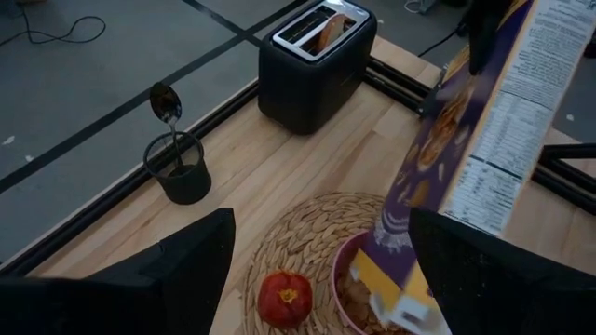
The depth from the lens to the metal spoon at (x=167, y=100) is 17.5 inches.
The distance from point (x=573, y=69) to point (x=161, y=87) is 18.1 inches.
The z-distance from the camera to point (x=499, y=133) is 9.2 inches.
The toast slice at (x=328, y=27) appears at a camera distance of 20.8 inches.
